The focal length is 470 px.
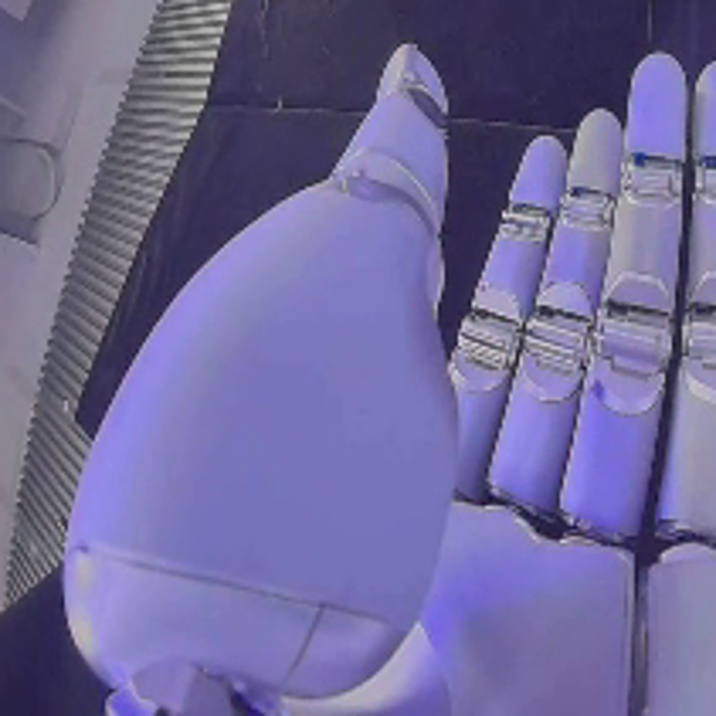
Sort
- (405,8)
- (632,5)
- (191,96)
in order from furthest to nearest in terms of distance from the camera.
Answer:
(191,96) > (405,8) > (632,5)

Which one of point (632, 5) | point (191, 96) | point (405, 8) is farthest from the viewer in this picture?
point (191, 96)

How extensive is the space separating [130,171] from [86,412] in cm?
61.2

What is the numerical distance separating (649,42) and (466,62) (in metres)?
0.318

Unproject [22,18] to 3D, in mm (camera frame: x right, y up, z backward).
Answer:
(-1581, 1131, -1520)

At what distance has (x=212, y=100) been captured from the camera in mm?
1078

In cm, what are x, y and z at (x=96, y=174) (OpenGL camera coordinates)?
(-95.4, 48.4, -144.5)

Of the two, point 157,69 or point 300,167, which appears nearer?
point 300,167

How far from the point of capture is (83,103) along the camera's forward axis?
1.542 metres

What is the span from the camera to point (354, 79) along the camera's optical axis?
835 mm

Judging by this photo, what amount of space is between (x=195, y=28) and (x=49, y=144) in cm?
86.6

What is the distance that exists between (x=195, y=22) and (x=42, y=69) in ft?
3.203

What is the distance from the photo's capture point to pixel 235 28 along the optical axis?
3.476 ft

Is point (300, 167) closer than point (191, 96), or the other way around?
point (300, 167)

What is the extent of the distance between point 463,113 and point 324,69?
34.6 cm

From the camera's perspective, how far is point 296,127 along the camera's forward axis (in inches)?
35.69

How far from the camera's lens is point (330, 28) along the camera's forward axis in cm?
87.9

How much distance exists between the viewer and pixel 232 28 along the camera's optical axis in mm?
1068

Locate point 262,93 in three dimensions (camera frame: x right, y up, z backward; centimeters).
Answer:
(-23.0, 48.4, -97.3)

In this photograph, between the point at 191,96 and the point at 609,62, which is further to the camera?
the point at 191,96

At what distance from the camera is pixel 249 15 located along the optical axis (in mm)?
1033

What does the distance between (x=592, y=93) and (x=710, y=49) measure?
20.8cm

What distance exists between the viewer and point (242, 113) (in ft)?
3.299
